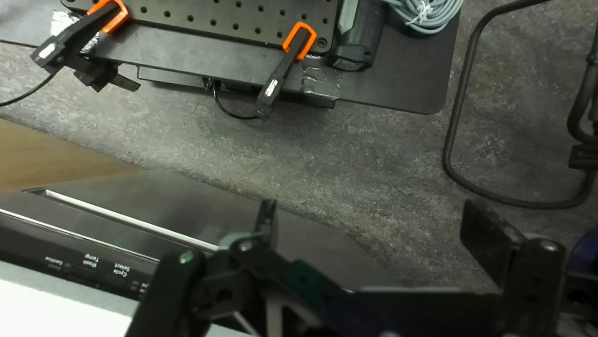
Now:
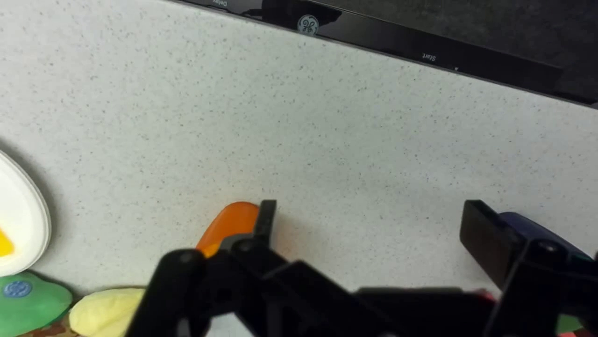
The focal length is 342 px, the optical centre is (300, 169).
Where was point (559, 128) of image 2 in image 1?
out of view
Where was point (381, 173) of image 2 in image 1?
out of view
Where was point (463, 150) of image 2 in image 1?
out of view
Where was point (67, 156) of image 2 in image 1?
out of view
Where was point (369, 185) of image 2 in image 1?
out of view
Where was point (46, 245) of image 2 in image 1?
out of view
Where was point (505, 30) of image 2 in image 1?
[447, 237]
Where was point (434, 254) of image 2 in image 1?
out of view
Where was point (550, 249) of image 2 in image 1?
on the gripper
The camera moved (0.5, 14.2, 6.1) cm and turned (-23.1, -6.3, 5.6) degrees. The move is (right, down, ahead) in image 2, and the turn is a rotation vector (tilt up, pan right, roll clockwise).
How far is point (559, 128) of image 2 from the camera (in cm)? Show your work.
Same point in image 1: out of view, so can't triangulate
Depth by eye ≈ 32.0 cm
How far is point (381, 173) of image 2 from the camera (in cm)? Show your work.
Same point in image 1: out of view, so can't triangulate
Depth by eye ≈ 33.6 cm
